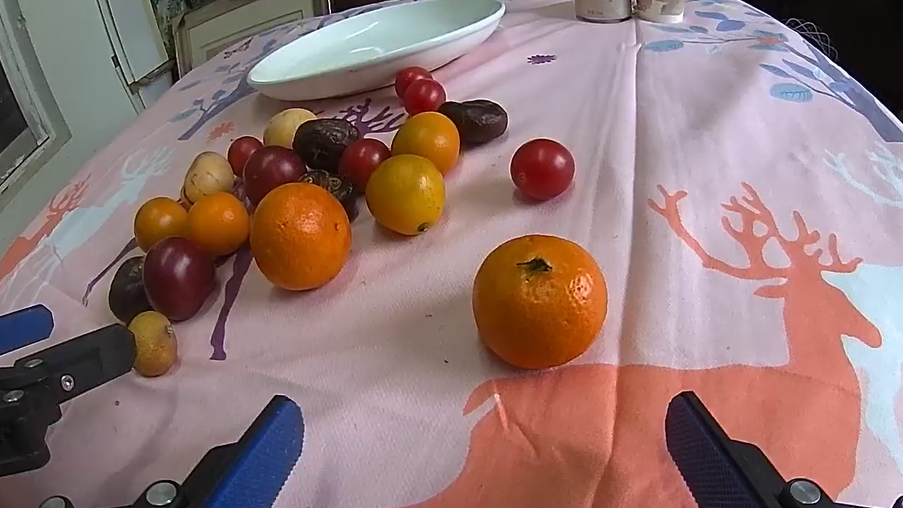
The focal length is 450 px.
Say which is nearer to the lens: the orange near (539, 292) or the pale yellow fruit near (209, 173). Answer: orange
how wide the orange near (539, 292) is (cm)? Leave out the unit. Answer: 4.1
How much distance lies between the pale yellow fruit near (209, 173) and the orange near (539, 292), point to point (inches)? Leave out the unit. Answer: 9.0
